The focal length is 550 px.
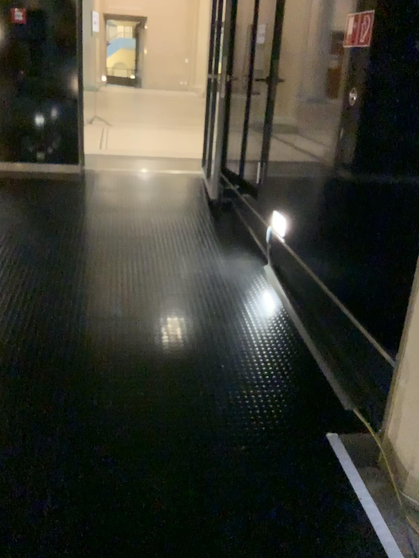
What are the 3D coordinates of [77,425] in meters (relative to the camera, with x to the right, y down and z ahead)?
(-0.53, 0.59, 2.23)

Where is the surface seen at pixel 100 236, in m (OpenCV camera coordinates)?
(-0.82, -0.32, 4.10)

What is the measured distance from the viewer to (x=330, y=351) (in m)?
2.81

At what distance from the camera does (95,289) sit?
3.30m

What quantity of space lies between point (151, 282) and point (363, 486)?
1.79 m

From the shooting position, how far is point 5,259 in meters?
3.66

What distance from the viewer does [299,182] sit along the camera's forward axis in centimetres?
354

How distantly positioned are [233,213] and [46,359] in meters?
2.63

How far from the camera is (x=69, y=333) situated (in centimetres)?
285

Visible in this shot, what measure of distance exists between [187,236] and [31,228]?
3.93 feet

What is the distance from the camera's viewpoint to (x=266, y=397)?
2.49m

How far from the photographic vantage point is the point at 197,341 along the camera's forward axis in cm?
289

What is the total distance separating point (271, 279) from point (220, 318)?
2.13 ft

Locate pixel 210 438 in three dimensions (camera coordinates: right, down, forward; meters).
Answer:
(0.00, 0.64, 2.22)

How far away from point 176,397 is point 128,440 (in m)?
0.35

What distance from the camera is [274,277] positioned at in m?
3.66

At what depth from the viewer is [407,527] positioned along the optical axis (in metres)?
2.12
